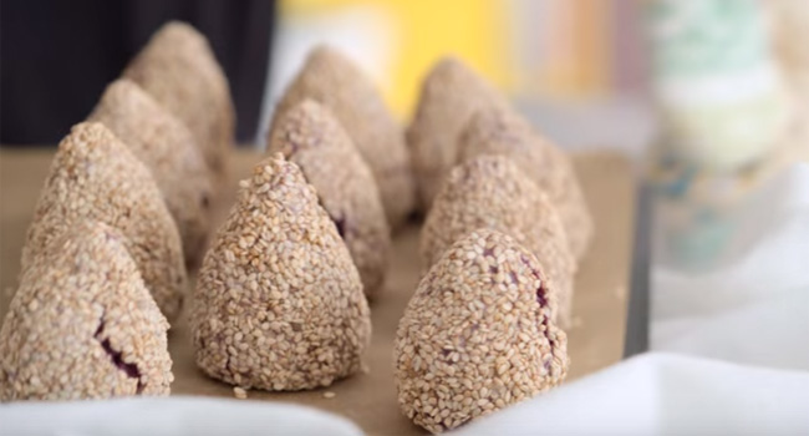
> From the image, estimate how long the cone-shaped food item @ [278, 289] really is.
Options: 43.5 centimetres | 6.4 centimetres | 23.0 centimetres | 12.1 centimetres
6.4 centimetres
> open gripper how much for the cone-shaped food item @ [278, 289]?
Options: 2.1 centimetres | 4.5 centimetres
4.5 centimetres
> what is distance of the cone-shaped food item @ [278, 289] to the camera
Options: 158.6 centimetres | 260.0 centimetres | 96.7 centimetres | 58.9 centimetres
58.9 centimetres
